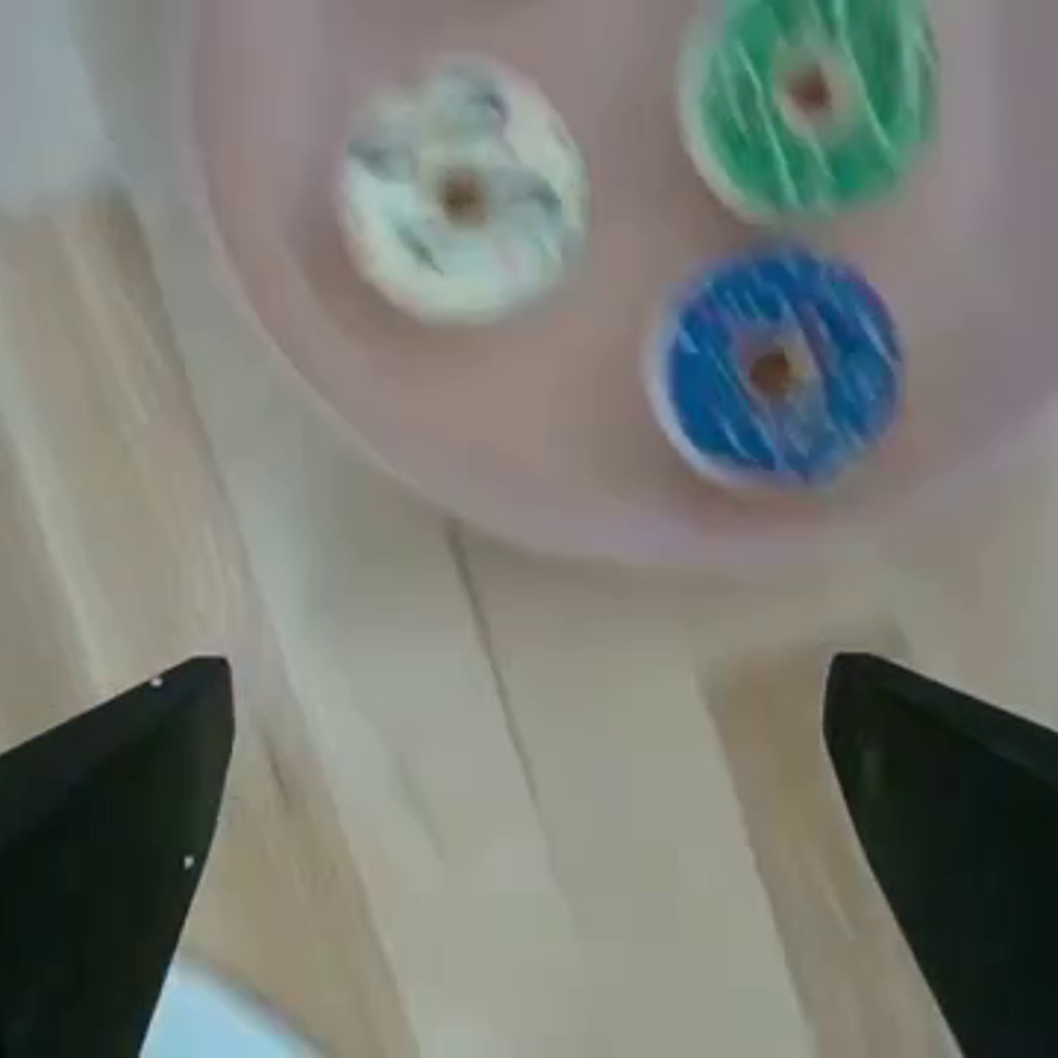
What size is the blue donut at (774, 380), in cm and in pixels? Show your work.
Physical span ≈ 4.6 cm
Edge pixels: (653, 368), (900, 368)
Apparent span = 900 - 653 = 247 px
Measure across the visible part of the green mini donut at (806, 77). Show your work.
Physical span ≈ 4.5 cm
Edge pixels: (683, 110), (936, 110)
Apparent span = 936 - 683 = 253 px
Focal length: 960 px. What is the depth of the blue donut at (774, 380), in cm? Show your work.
Distance = focal length * physical span / apparent span = 960 * 4.6 / 247 = 17.9 cm
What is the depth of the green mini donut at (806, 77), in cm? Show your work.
Distance = focal length * physical span / apparent span = 960 * 4.5 / 253 = 17.1 cm
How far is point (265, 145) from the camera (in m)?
0.187
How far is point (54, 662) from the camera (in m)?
0.215
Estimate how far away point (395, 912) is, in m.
0.215
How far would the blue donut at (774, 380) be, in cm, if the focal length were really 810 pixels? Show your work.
Distance = focal length * physical span / apparent span = 810 * 4.6 / 247 = 15.1 cm
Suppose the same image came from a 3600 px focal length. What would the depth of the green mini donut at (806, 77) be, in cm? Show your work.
Distance = focal length * physical span / apparent span = 3600 * 4.5 / 253 = 64.0 cm
